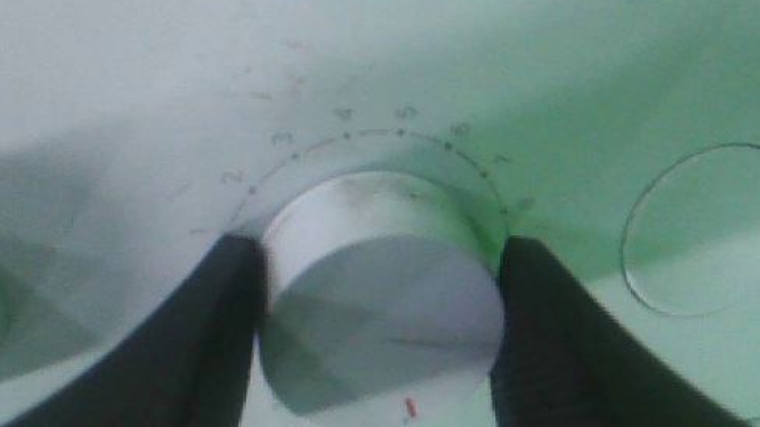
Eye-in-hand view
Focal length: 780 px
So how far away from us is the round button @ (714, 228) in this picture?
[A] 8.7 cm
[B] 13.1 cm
[B]
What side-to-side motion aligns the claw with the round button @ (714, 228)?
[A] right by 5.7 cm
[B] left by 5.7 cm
[A]
